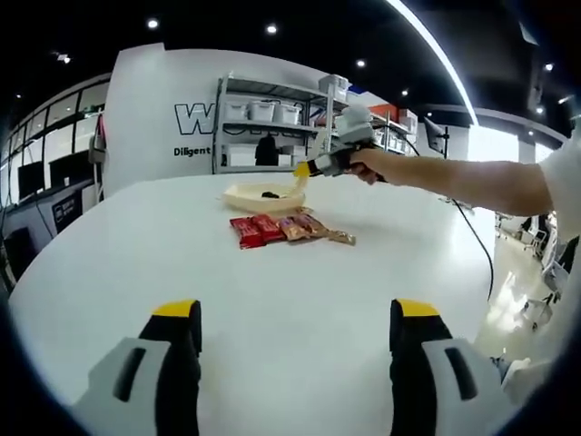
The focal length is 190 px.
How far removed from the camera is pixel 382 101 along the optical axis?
127.23 inches

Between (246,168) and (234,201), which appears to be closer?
(234,201)

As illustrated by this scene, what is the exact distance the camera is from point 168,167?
204.7 centimetres

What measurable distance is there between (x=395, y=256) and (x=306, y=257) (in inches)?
5.79

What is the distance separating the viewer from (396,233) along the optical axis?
365 mm

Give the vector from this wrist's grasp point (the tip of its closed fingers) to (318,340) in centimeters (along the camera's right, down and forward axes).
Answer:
(2.3, 5.0, 1.2)

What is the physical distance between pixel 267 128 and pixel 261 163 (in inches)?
17.74

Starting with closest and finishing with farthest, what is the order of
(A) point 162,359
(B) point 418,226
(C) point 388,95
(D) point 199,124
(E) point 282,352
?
(A) point 162,359 → (E) point 282,352 → (B) point 418,226 → (D) point 199,124 → (C) point 388,95

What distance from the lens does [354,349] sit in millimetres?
125

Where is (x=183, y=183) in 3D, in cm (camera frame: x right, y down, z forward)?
(-50.2, -16.1, 76.3)

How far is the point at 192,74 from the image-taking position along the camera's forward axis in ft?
5.768

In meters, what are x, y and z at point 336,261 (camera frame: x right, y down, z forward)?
(0.060, 0.059, 0.260)

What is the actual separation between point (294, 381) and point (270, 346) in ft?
0.122

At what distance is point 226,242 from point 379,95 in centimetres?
432.7

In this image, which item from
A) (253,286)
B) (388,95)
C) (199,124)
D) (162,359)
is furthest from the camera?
(388,95)

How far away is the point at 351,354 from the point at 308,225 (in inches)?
9.18

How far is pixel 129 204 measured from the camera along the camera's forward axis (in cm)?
45.7

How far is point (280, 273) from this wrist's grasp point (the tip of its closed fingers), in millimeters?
105

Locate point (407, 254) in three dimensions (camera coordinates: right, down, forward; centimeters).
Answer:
(19.3, 6.0, 28.1)

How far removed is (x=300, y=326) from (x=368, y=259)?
16.1 centimetres

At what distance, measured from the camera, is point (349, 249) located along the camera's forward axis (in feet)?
0.971

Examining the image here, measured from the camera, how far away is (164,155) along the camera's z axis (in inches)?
78.13

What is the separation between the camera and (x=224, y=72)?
1932 millimetres

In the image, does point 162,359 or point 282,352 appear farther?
point 282,352

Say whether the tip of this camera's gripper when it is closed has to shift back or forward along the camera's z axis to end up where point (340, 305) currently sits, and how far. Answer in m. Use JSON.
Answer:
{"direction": "forward", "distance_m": 0.053}

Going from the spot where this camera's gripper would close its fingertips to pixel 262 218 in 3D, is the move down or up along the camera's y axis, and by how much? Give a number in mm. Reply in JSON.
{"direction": "up", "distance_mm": 52}

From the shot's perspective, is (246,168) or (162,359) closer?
(162,359)
